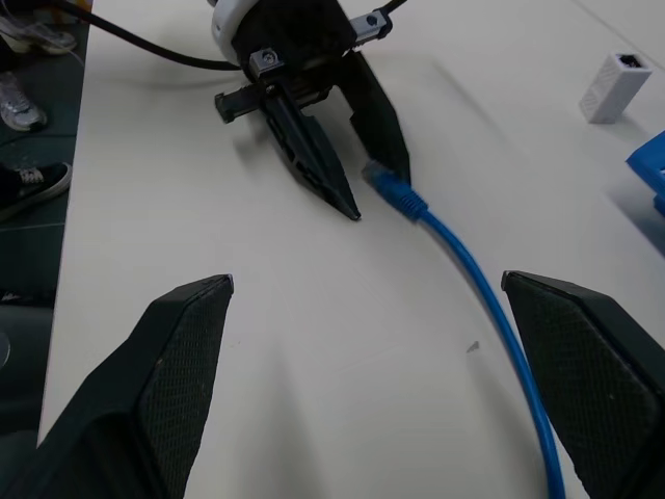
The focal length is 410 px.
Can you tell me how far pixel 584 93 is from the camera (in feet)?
0.880

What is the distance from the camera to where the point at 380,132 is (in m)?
0.211

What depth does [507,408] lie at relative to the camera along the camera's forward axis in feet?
0.519

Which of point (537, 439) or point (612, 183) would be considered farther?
point (612, 183)

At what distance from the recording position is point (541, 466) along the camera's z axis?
0.148 meters

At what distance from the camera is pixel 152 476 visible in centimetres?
6.1

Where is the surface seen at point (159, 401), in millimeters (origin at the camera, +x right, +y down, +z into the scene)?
(-26, 23, 62)

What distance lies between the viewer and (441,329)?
176mm

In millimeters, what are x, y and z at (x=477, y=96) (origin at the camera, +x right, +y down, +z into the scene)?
(96, -102, 264)

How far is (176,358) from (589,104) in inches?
11.01

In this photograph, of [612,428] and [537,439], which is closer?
[612,428]

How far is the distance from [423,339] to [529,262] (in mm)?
67

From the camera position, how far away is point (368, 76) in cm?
21.1

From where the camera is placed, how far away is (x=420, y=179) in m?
0.219

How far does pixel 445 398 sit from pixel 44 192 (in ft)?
4.016

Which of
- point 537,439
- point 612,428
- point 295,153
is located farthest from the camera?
point 295,153

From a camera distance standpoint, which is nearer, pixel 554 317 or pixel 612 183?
pixel 554 317

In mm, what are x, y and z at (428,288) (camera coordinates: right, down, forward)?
(45, 16, 186)

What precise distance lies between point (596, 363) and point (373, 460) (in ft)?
0.332

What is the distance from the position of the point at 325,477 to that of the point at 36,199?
122.0cm

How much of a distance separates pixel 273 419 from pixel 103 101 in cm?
21.7

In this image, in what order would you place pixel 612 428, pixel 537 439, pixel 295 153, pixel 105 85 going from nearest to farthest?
pixel 612 428, pixel 537 439, pixel 295 153, pixel 105 85

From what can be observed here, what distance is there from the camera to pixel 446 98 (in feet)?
0.855
